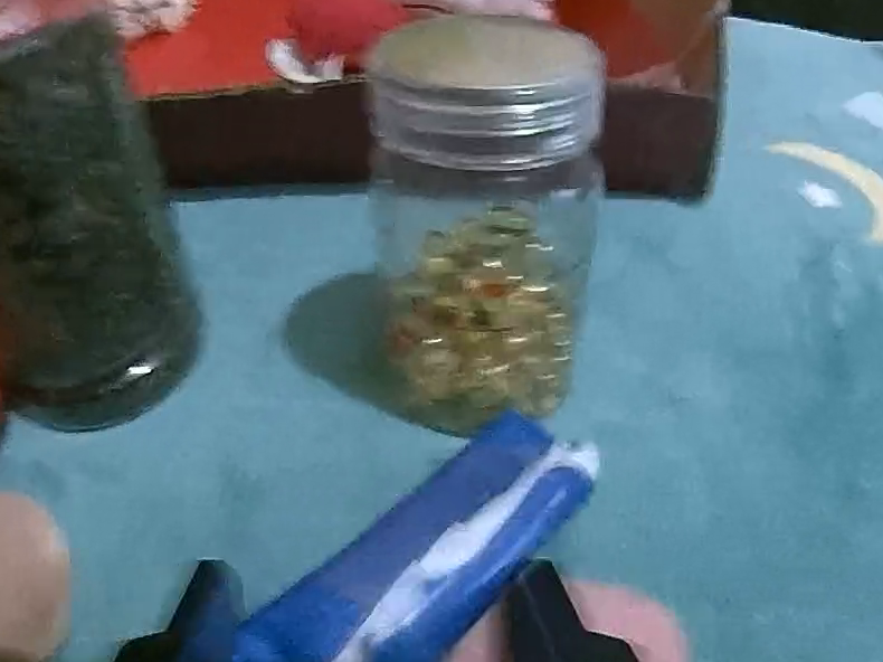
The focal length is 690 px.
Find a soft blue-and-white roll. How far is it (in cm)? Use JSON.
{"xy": [341, 650], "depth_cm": 10.2}
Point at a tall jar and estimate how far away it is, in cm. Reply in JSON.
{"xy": [484, 110], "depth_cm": 9.4}
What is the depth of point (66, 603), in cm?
12.2
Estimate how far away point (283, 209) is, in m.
0.210
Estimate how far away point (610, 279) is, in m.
0.176
